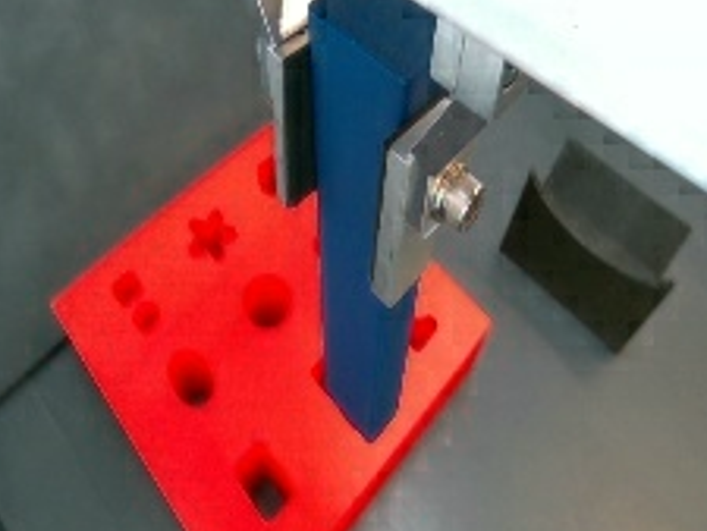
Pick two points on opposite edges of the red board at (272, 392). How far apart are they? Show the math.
Physical size ≈ 23.8 cm
Edge pixels: (106, 257), (381, 481)
Size in pixels = √((381 - 106)² + (481 - 257)²) = 355 px
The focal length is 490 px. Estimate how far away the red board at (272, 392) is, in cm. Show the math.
Distance = focal length · physical size / size in pixels = 490 · 23.8 / 355 = 32.9 cm
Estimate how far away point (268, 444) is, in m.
0.32
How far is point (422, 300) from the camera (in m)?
0.37
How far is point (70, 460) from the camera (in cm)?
36.2
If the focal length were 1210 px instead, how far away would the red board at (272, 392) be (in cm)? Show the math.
Distance = focal length · physical size / size in pixels = 1210 · 23.8 / 355 = 81.1 cm
